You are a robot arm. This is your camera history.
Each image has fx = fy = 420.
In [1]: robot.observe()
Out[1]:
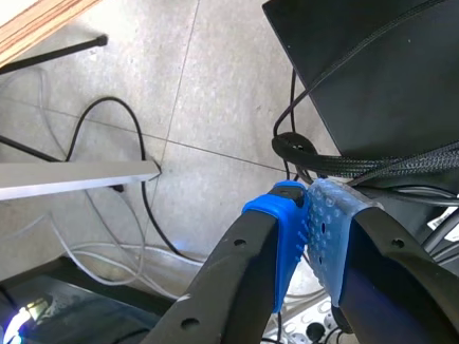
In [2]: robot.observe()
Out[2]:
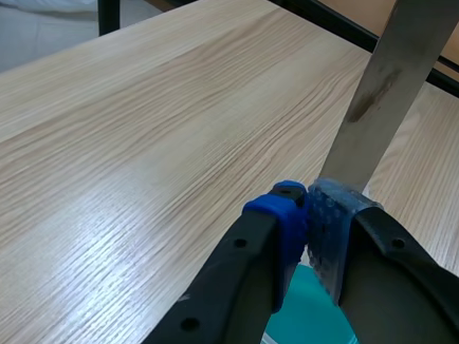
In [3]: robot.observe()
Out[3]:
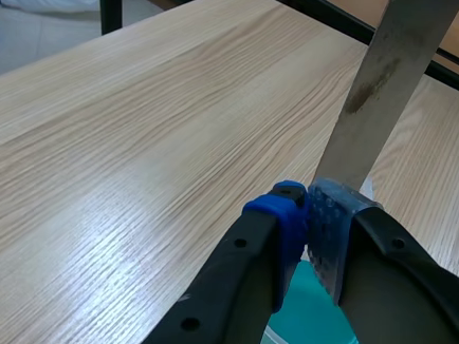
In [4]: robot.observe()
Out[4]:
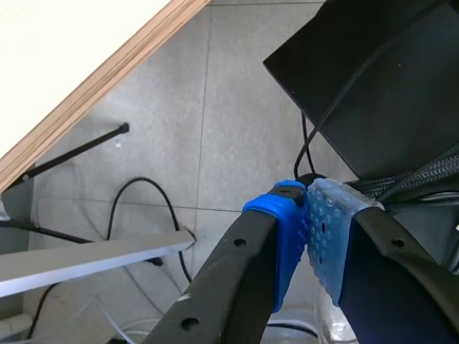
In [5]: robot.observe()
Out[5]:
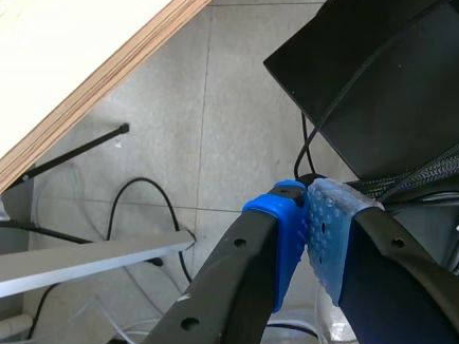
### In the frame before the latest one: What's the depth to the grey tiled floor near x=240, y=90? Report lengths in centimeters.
94.3 centimeters

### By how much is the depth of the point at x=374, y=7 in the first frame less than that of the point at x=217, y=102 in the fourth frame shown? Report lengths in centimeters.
65.2 centimeters

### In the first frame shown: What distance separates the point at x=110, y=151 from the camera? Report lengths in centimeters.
97.0 centimeters

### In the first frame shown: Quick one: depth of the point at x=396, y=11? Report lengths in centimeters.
30.3 centimeters

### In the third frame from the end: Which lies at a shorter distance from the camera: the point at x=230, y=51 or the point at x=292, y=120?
the point at x=292, y=120

